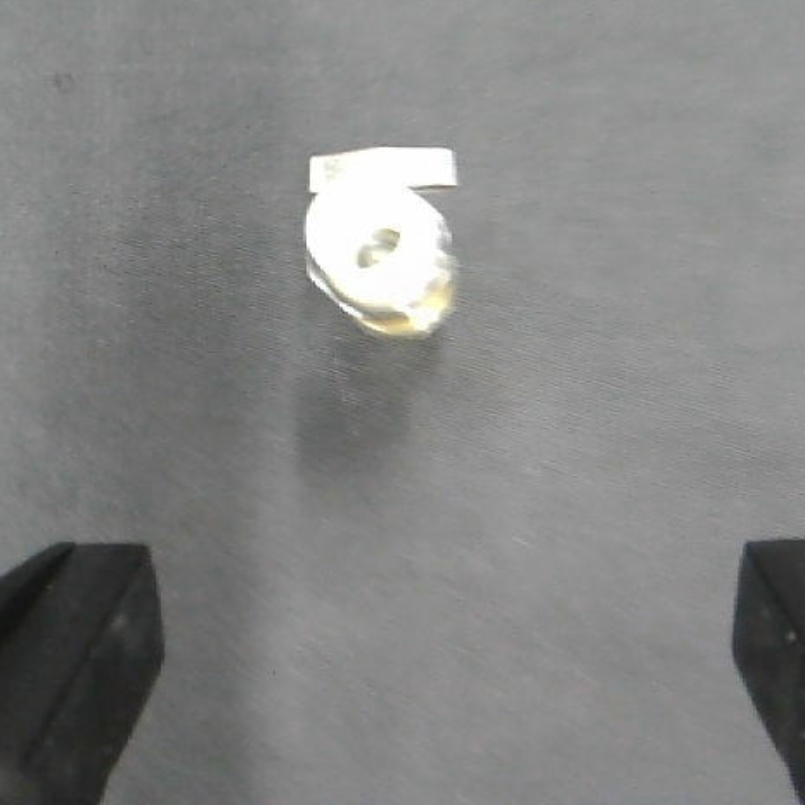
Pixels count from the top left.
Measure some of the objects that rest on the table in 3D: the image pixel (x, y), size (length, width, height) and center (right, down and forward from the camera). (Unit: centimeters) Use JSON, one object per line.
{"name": "roll of clear tape", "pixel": [376, 246], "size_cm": [4.1, 3.7, 9.6], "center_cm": [-0.3, -4.2, 28.6]}

